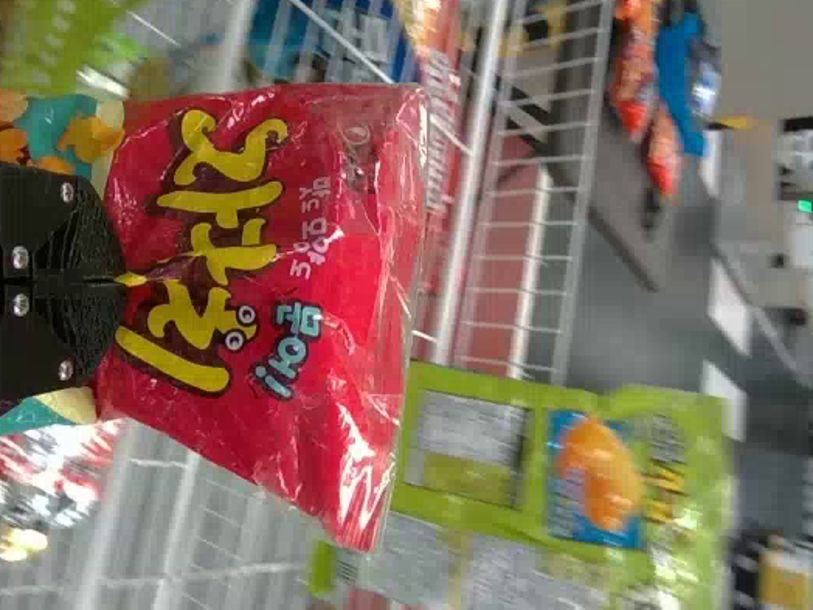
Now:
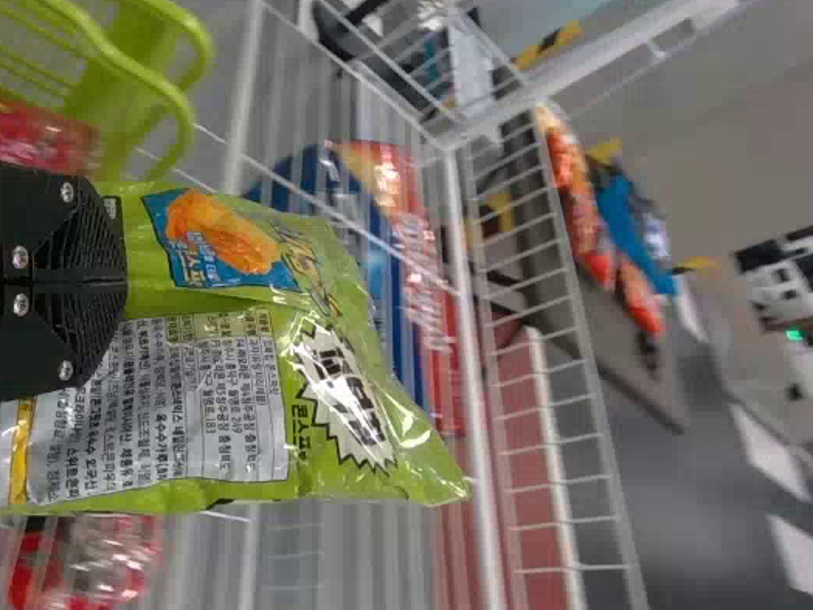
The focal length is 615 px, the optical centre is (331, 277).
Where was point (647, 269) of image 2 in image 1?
[682, 125]
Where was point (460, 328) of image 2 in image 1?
[460, 188]
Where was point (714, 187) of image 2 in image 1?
[793, 43]
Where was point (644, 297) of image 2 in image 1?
[668, 154]
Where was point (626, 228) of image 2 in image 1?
[677, 76]
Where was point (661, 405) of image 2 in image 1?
[643, 263]
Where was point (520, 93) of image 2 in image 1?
out of view
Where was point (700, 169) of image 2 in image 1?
[786, 20]
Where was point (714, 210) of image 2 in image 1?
[781, 70]
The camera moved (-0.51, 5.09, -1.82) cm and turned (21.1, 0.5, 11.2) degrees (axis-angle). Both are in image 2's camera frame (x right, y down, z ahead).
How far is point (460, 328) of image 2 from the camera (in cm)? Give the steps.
In image 1: (460, 188)
Lens distortion: small
With the camera's turn undone = (460, 188) rotated by (-21.1, -0.5, -11.2) degrees = (458, 393)
Parallax in y = 393 − 328 = 65 px
Pixels from centre = 393 − 277 = 116 px
Depth = (focal length × move down − pixels from centre × move ahead) / parallax = (615 × 5.09 − 116 × (-1.82)) / 65 = (3130.35 − (-211.12)) / 65 = 3341.47 / 65 = 51.4 cm
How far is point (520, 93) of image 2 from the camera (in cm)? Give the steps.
In image 1: out of view, so can't triangulate
Estimated depth ≈ 57.2 cm
